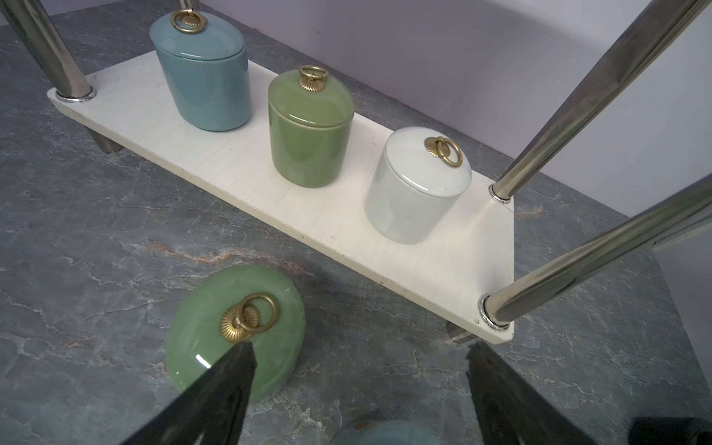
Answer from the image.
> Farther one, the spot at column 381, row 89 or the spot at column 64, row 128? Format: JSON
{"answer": "spot at column 381, row 89"}
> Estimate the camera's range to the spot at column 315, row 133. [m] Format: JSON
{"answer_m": 0.204}
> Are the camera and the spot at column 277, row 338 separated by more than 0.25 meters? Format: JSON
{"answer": false}
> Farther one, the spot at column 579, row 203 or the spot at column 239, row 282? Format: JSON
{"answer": "spot at column 579, row 203"}
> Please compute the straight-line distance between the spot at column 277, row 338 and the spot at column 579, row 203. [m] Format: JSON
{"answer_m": 0.584}
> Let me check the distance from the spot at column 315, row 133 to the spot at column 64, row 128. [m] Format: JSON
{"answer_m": 0.344}
